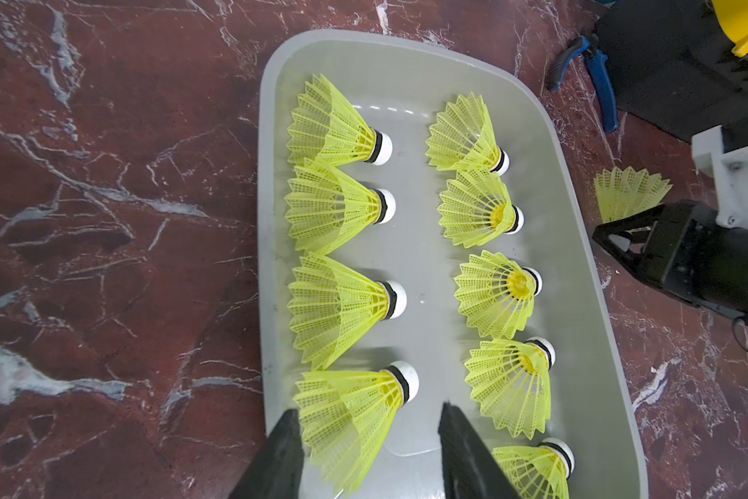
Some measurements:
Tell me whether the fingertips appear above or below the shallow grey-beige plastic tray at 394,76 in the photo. Below
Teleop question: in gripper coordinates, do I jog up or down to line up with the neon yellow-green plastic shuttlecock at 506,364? Down
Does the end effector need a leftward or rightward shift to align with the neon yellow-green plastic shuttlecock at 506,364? Right
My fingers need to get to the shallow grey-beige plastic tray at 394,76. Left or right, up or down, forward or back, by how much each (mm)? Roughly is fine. 19 mm right, 63 mm up, 242 mm forward
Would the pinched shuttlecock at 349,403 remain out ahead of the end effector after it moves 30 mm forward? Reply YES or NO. YES
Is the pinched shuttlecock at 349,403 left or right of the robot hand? Left
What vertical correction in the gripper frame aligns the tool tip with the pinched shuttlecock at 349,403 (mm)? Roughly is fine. 73 mm down
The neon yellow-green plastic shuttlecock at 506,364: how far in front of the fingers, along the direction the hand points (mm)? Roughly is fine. 135 mm
